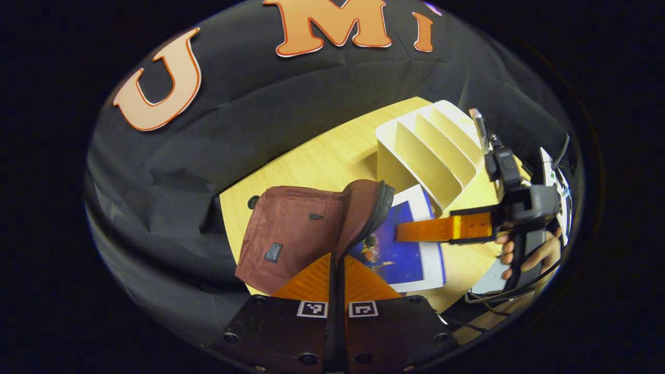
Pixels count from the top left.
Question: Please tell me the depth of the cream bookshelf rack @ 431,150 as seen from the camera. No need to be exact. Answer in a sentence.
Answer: The cream bookshelf rack @ 431,150 sits about 31 cm away.

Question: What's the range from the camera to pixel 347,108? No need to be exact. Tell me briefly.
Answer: Close to 54 cm.

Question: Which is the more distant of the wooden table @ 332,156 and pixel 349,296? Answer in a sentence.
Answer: That would be the wooden table @ 332,156.

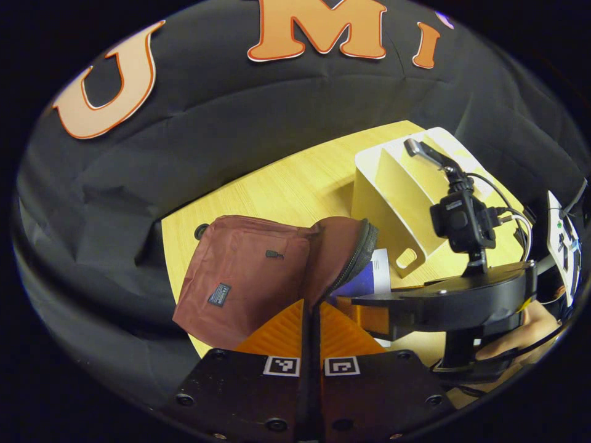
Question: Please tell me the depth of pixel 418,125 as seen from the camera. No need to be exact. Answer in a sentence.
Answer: Pixel 418,125 sits about 75 cm away.

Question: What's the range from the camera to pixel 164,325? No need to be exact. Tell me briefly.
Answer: Close to 44 cm.

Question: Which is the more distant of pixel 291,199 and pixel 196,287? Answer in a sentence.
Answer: That would be pixel 291,199.

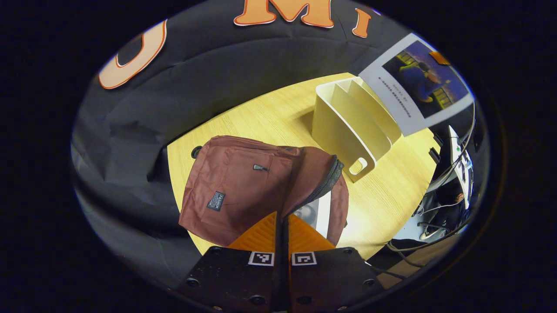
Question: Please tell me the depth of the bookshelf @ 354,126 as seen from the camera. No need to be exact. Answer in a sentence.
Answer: The bookshelf @ 354,126 sits about 34 cm away.

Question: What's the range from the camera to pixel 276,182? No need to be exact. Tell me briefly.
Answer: Close to 32 cm.

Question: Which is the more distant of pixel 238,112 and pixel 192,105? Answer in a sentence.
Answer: That would be pixel 238,112.

